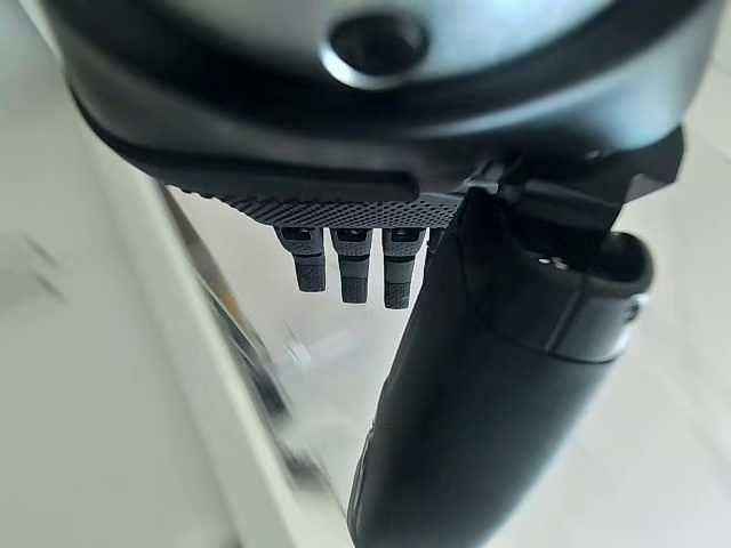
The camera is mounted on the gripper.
camera-nearest of the spot at (604,362) and the spot at (581,22): the spot at (581,22)
straight-line distance the spot at (604,362) to the spot at (554,167): 0.036 meters
line length the spot at (440,409) to the spot at (581,22): 0.067 meters
the spot at (554,167) z-depth: 0.057 meters
the spot at (512,403) z distance from camera: 0.068 meters
lens-to-spot at (605,193) distance: 0.056 meters
